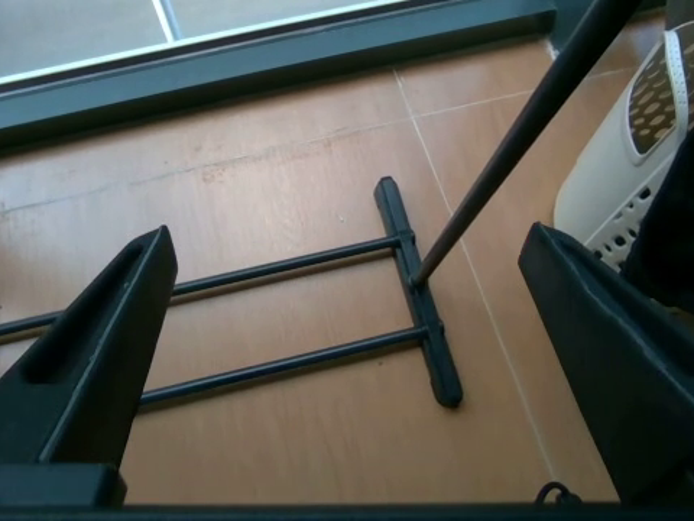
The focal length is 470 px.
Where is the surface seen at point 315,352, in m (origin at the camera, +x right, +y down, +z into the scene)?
(-0.051, 0.147, 0.755)

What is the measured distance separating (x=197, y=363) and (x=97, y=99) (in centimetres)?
53.7

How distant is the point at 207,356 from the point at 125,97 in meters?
0.514

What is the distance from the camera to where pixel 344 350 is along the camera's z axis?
755mm

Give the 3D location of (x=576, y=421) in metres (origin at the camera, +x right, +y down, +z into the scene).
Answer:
(0.349, 0.247, 0.742)

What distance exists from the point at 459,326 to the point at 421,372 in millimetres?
101

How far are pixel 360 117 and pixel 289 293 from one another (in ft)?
1.241

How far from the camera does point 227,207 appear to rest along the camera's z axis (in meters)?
0.849

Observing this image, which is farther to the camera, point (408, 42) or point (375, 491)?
point (408, 42)

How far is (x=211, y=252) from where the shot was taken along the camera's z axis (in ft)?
2.684

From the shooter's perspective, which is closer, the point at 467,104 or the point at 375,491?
the point at 375,491

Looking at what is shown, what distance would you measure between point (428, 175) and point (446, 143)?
79 mm

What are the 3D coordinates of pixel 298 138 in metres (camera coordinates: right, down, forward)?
(-0.095, -0.235, 0.906)

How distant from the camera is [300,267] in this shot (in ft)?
2.629

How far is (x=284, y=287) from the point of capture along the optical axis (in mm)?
802

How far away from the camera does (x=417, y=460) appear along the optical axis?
706 mm

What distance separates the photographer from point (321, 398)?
73.9 cm

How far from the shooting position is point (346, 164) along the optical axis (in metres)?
0.892

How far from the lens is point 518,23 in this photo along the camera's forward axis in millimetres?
990

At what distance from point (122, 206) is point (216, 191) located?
0.567 ft
